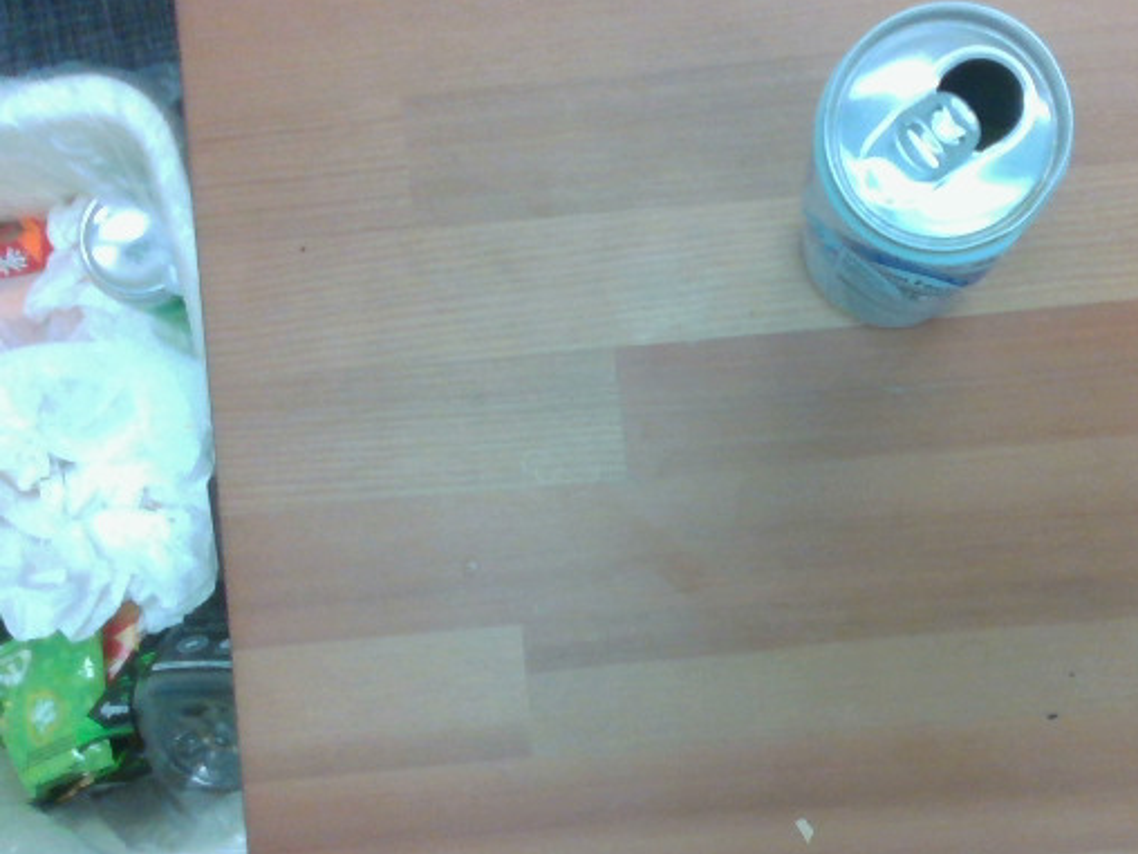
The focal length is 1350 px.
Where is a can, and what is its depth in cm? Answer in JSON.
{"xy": [944, 115], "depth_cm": 28.8}
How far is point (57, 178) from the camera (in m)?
0.545
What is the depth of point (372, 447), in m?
0.428
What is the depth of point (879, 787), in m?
0.425
